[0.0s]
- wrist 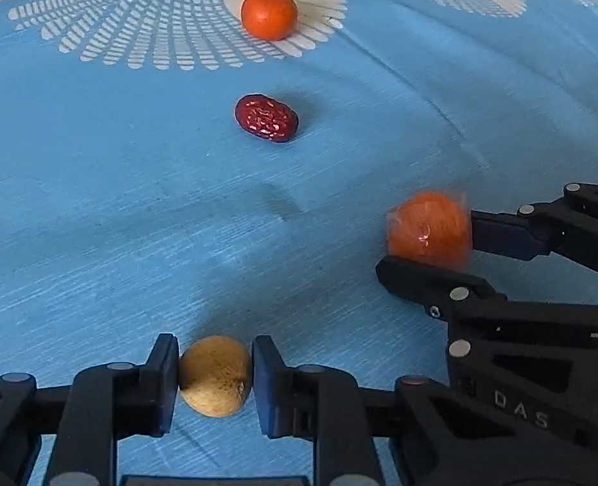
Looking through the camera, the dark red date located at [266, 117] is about 0.234 m away.
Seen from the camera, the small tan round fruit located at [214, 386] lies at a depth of 0.135 m.
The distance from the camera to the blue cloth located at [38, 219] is 0.188 m.
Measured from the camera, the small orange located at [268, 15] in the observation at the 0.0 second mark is 0.284 m away.
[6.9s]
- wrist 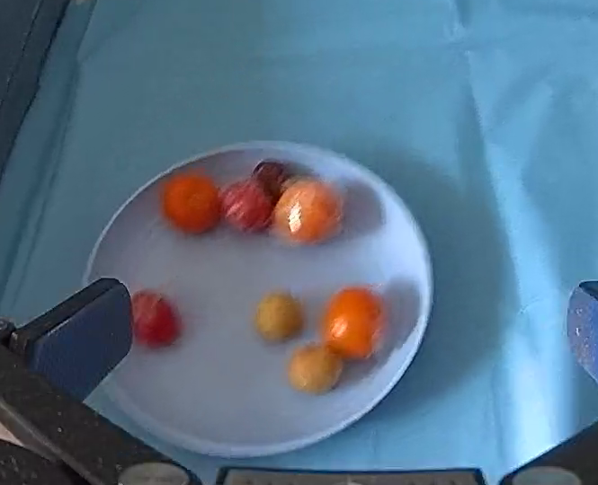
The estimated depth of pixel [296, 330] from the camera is 0.369 m.
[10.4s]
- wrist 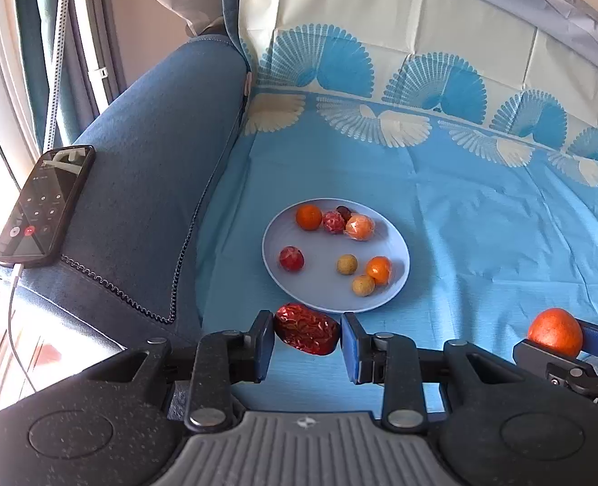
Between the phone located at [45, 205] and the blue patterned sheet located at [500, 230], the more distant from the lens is the blue patterned sheet.
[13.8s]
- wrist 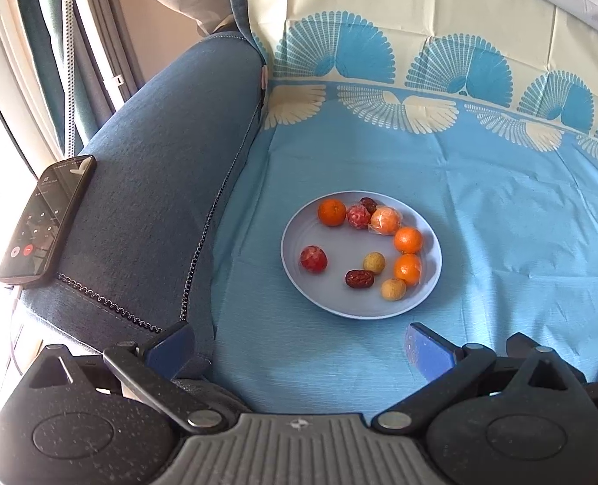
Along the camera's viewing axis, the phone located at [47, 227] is 0.233 m out.
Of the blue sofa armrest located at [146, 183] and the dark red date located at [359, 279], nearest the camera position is the blue sofa armrest.
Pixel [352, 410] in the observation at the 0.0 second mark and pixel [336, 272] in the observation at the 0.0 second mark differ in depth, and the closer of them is pixel [352, 410] in the observation at the 0.0 second mark.
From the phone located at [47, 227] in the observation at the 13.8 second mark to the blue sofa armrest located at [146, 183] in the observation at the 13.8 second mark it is 0.115 m.
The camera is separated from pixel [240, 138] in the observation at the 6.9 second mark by 0.458 m.
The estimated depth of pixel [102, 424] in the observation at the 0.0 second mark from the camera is 0.075 m.
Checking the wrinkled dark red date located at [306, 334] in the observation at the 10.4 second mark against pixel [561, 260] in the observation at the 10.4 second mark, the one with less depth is the wrinkled dark red date located at [306, 334] in the observation at the 10.4 second mark.
